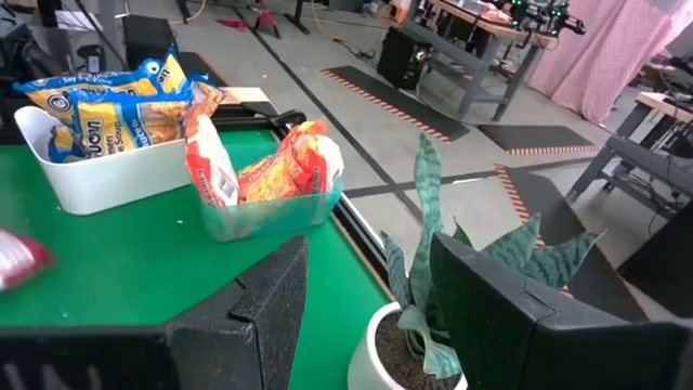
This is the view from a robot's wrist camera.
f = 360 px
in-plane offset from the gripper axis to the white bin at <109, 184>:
28.9cm left and 8.0cm down
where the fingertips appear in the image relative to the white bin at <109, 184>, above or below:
below
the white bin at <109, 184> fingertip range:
42.0cm
